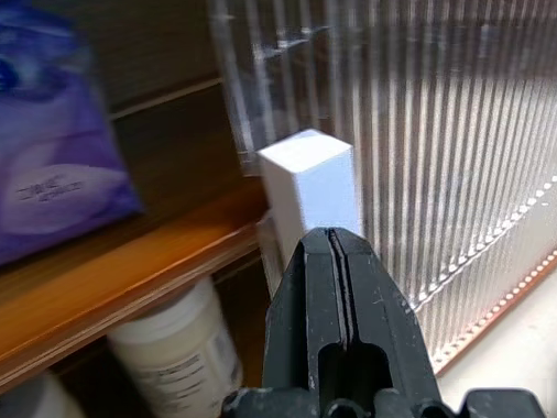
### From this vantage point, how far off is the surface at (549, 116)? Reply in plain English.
Depth: 18.7 centimetres.

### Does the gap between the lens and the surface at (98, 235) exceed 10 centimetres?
Yes

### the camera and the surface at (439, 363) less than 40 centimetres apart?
Yes

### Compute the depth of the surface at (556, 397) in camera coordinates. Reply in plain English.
Maybe 21.9 centimetres.

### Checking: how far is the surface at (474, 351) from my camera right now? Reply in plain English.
Roughly 25.2 centimetres from the viewpoint.

